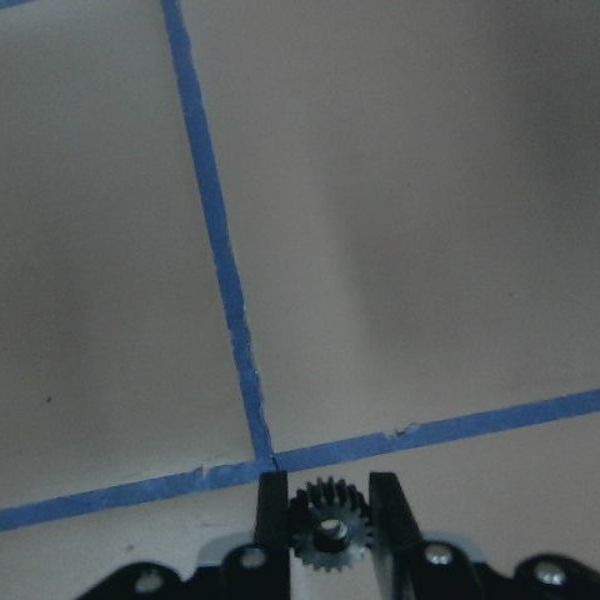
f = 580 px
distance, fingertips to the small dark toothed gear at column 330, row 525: 0.2 in
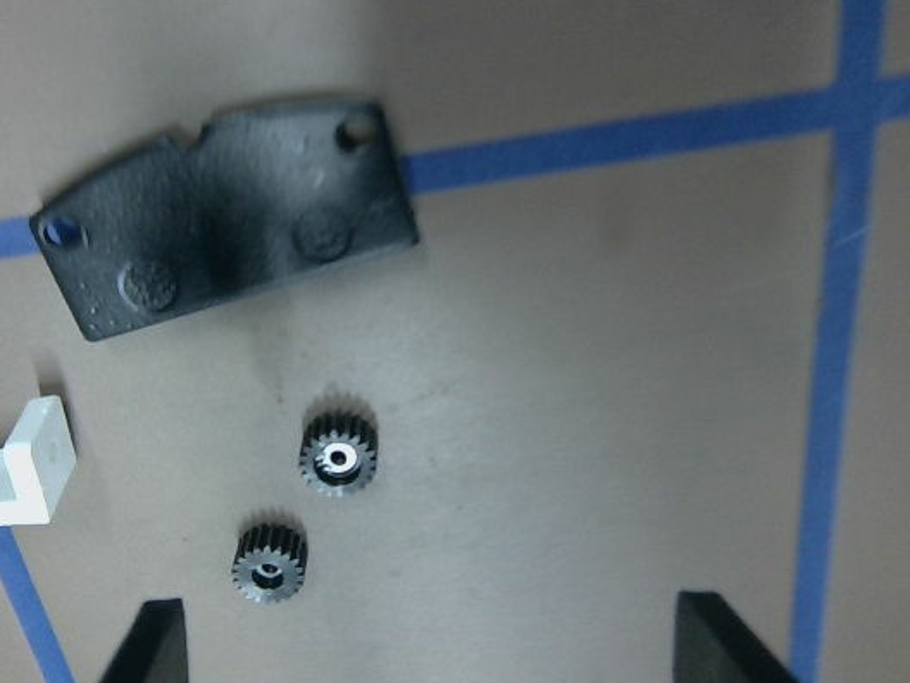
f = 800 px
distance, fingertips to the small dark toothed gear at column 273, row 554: 3.1 in
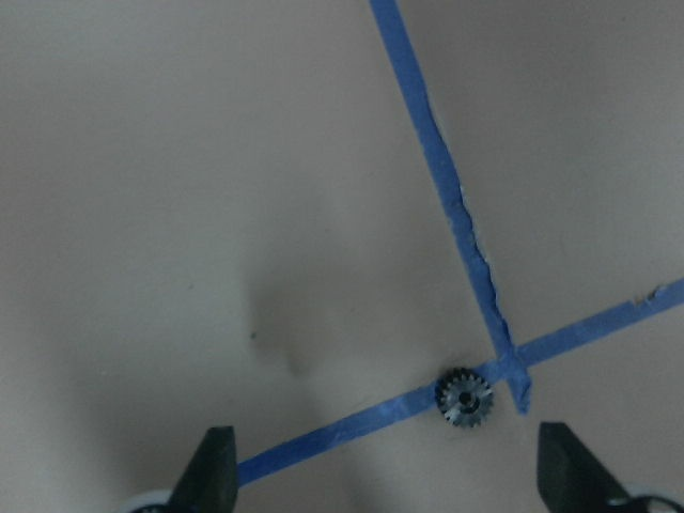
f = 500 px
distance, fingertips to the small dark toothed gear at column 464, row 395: 2.1 in
